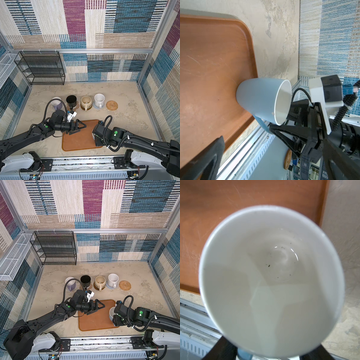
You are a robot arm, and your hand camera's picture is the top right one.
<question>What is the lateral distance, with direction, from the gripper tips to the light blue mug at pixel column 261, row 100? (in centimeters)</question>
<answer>1.7 cm left.</answer>
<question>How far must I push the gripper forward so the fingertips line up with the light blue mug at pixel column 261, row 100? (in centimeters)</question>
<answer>About 9.0 cm.</answer>
